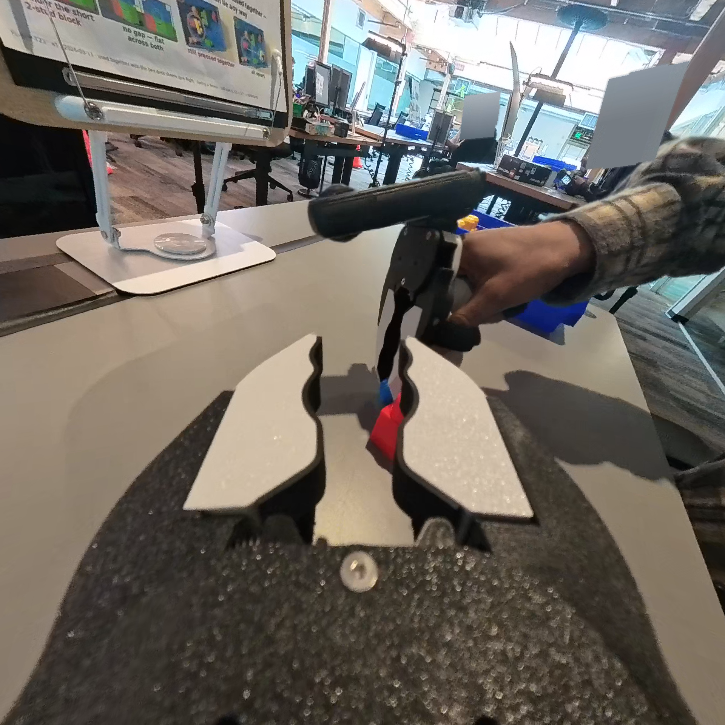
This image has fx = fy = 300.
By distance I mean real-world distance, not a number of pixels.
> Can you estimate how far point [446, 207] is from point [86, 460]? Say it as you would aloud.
Two hundred ninety-two millimetres
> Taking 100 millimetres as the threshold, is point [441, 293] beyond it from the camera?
Yes
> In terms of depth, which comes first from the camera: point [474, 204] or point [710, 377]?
Point [474, 204]
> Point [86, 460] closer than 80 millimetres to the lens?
No
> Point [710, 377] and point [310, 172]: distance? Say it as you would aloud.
Four thousand six millimetres
